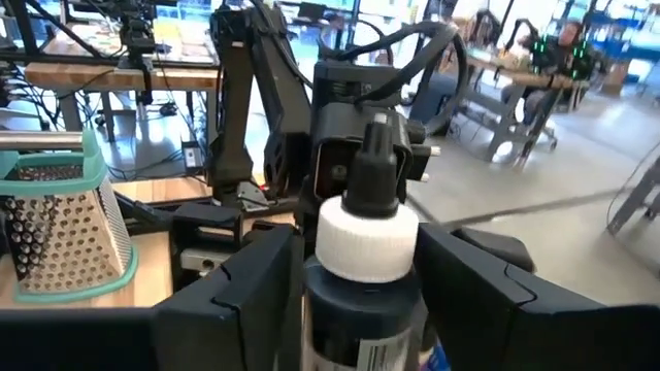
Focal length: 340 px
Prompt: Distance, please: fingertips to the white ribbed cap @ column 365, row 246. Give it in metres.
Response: 0.029 m

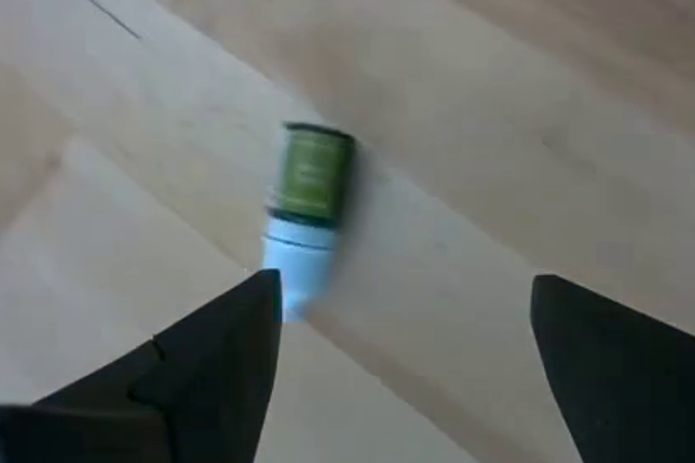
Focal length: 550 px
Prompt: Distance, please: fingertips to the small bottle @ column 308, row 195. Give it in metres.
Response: 0.035 m

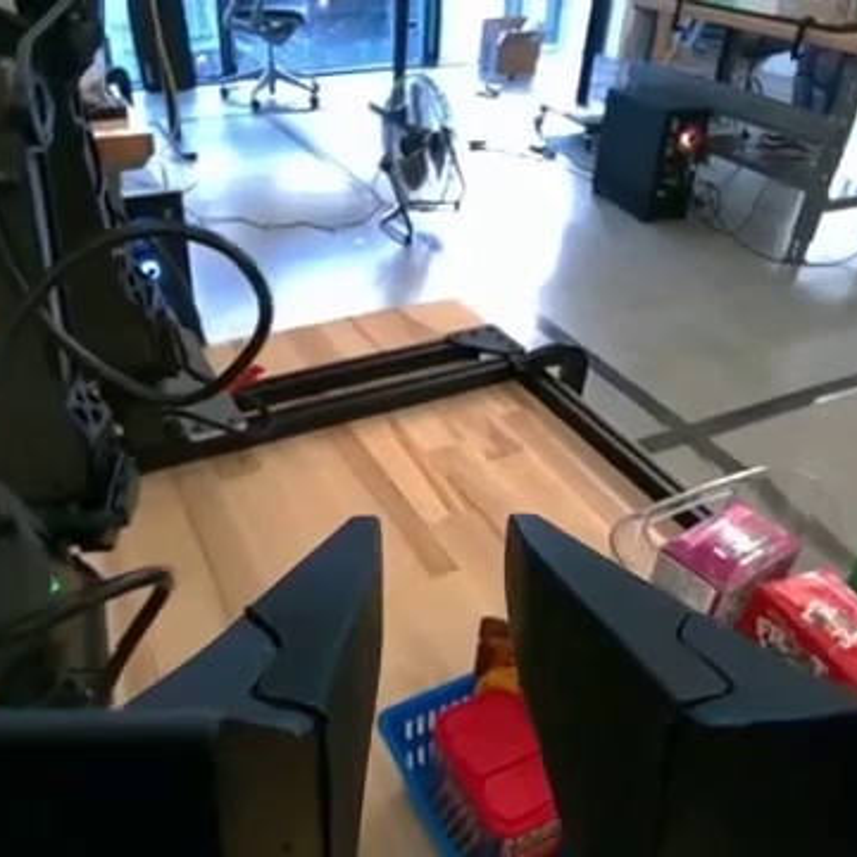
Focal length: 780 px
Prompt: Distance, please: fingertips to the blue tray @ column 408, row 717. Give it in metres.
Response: 0.330 m

